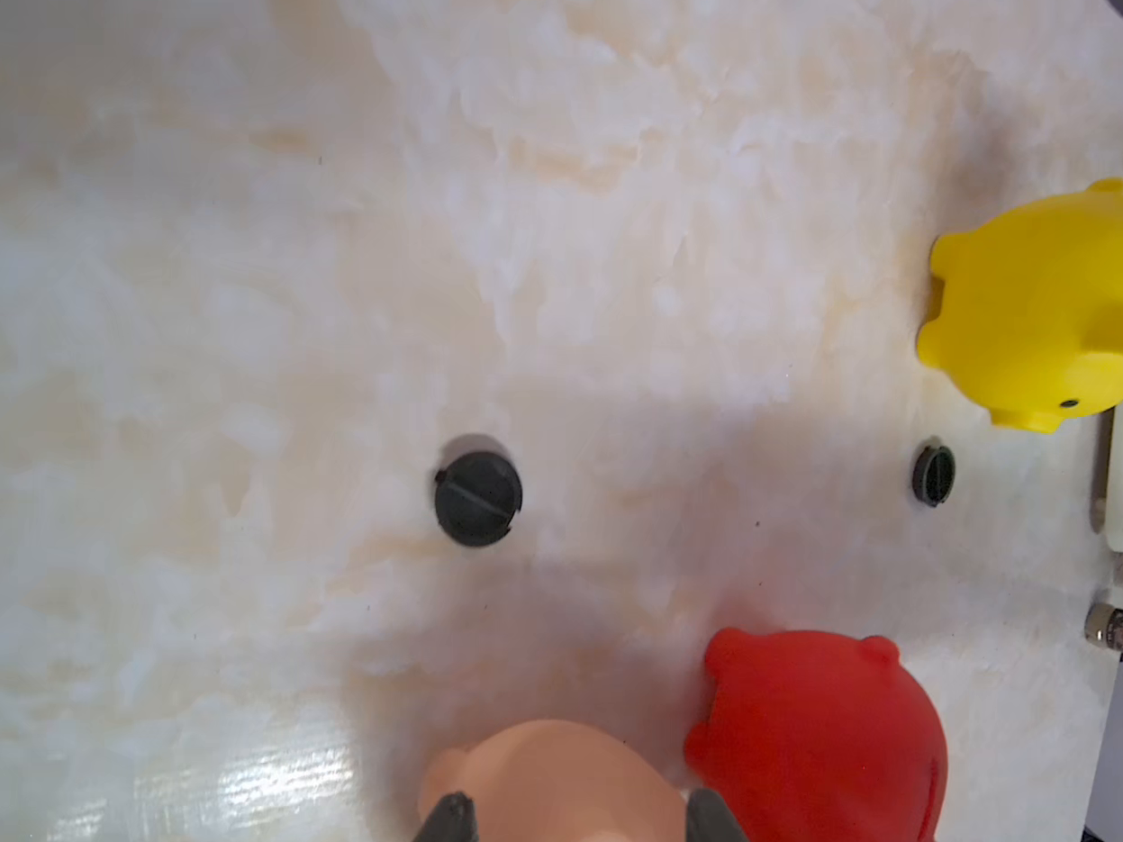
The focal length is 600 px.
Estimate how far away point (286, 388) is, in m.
0.20
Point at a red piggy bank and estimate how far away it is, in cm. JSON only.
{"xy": [820, 752], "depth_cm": 25.4}
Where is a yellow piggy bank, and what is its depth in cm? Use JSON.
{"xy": [1048, 336], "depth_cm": 30.3}
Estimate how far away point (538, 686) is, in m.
0.27
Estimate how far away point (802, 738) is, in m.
0.26
